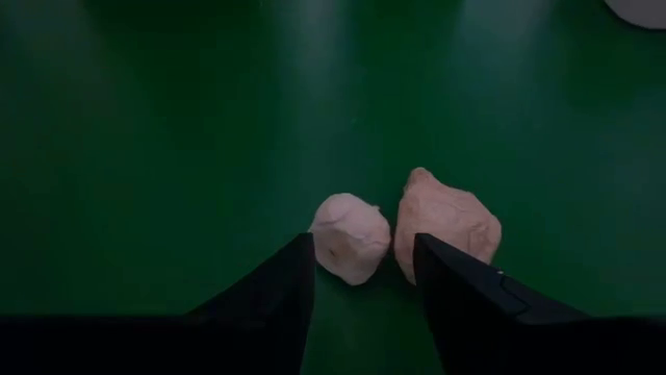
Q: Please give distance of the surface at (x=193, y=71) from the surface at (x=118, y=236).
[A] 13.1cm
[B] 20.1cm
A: A
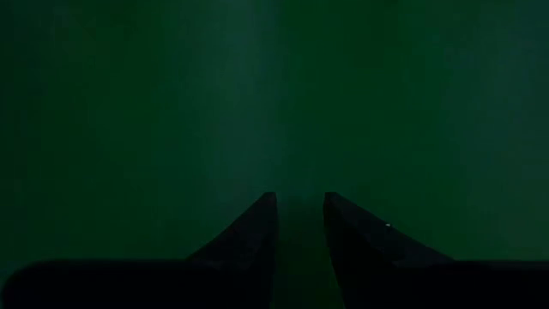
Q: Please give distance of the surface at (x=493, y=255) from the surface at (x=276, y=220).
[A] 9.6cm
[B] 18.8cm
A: A
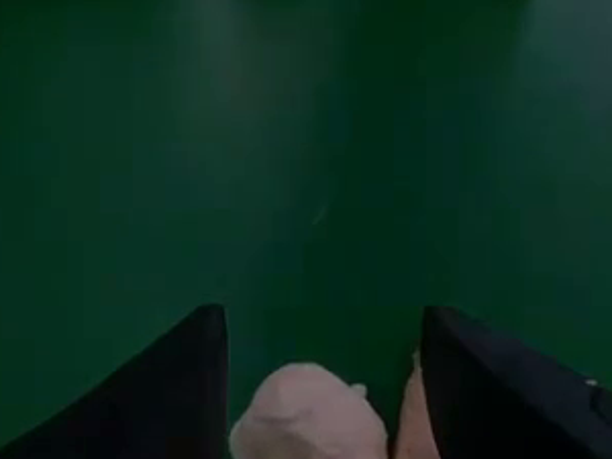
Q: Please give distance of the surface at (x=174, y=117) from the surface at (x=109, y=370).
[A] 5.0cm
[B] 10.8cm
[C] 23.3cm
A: B
